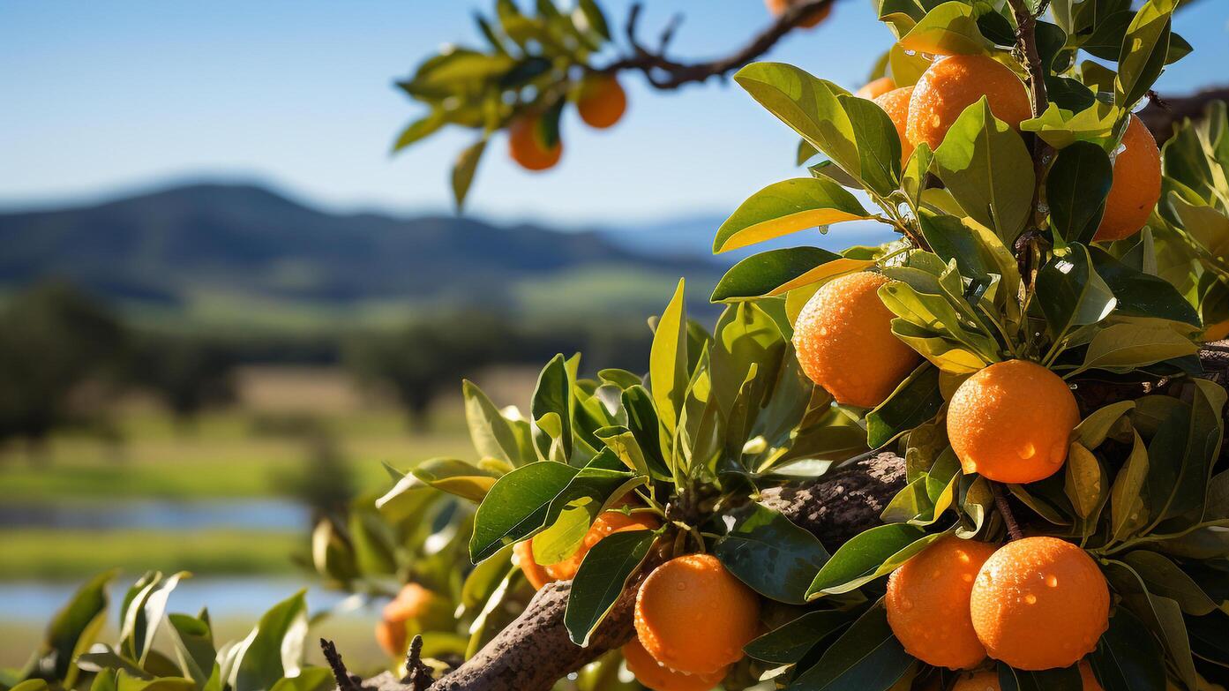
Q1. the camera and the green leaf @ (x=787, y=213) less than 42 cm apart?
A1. No.

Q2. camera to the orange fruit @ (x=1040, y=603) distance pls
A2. Roughly 60.0 cm from the viewpoint.

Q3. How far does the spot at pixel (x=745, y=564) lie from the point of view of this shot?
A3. Around 71.0 cm.

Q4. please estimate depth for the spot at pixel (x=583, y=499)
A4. Maybe 72.0 cm.

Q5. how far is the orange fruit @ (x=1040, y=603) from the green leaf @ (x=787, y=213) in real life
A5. Somewhere around 25.5 cm.

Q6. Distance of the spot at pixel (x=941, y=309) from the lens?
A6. Depth: 61.6 cm.

